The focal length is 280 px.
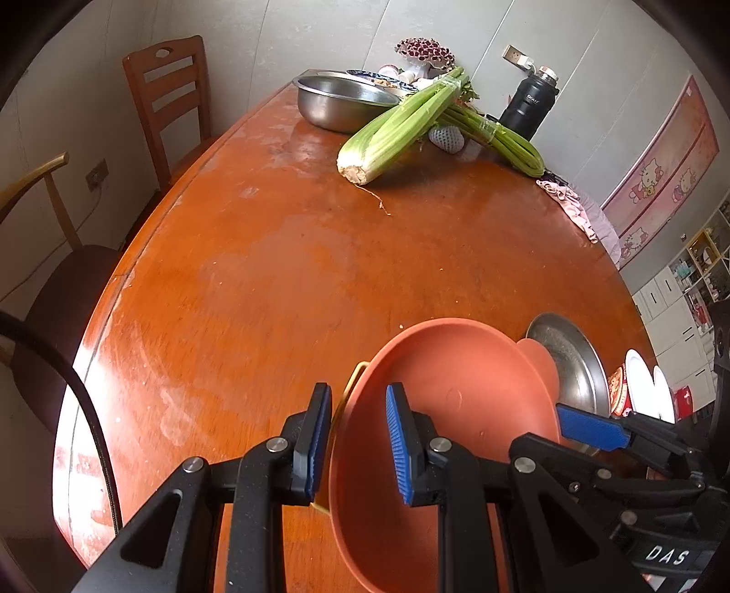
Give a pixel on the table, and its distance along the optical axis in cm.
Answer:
(274, 274), 18.4 cm

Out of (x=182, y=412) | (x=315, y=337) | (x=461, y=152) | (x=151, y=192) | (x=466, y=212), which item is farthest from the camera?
(x=151, y=192)

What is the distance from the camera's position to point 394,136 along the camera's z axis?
0.800 ft

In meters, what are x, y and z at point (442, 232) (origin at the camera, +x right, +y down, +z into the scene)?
(0.081, -0.086, 0.264)

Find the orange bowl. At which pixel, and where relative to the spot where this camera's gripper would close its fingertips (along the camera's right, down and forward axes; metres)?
(461, 411), offset (0.055, 0.016, 0.011)

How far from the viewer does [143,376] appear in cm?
12.3

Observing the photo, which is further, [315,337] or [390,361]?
[315,337]

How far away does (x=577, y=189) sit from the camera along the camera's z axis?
922mm

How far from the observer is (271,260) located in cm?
18.9

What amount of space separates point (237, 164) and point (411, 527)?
1.099ft

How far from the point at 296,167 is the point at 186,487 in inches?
11.58

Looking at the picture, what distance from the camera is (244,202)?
0.702ft

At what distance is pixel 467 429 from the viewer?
0.14 metres

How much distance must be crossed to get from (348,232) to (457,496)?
207 mm

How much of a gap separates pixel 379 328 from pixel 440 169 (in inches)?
11.80

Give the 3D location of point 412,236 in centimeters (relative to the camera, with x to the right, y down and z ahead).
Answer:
(4.7, -7.6, 24.7)

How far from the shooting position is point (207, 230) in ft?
0.62

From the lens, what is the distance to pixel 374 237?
0.756 feet

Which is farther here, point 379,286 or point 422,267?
point 422,267
